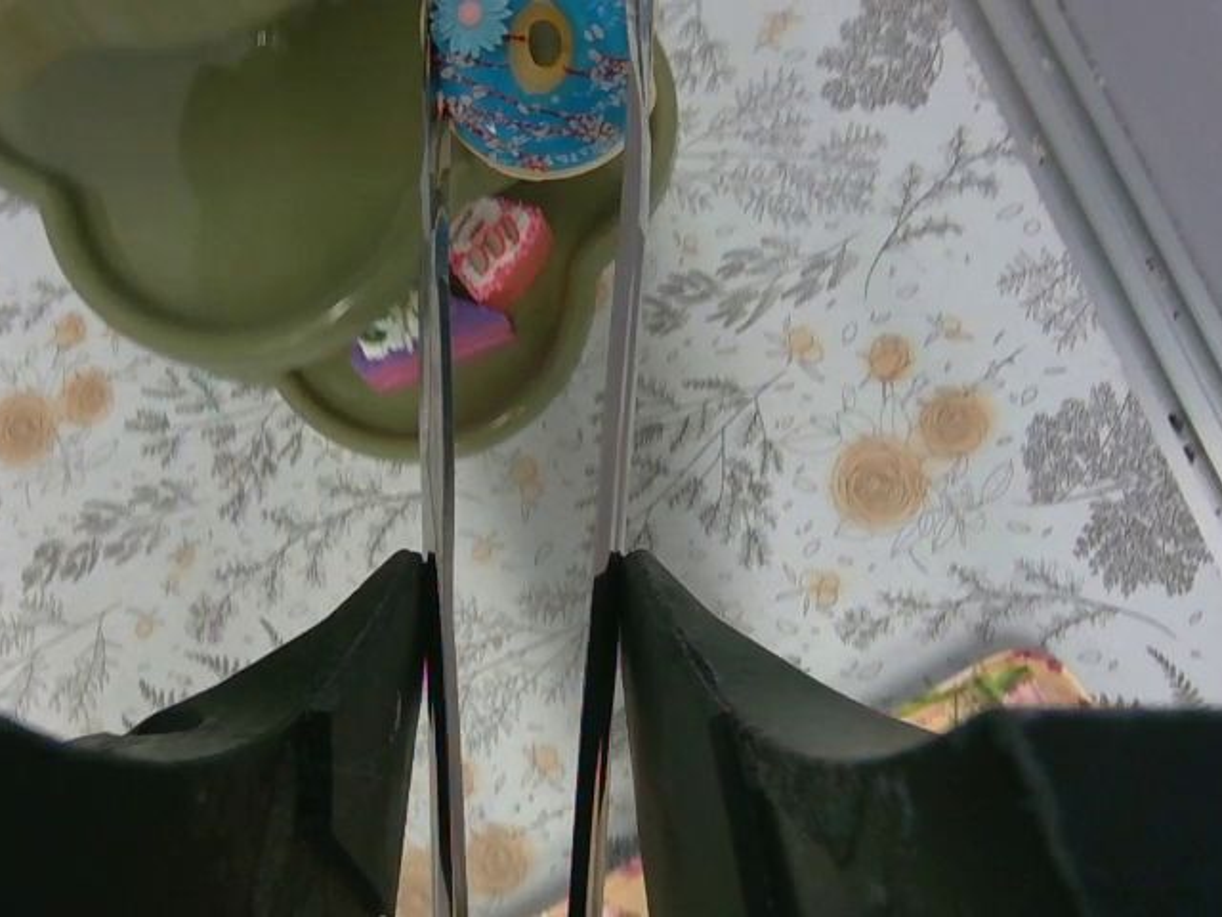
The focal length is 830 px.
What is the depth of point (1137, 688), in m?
0.335
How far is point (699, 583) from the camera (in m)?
0.368
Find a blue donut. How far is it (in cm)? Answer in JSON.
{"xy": [533, 67], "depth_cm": 17.2}
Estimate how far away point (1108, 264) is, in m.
0.352
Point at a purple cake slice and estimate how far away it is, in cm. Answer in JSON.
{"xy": [392, 352], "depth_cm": 36.4}
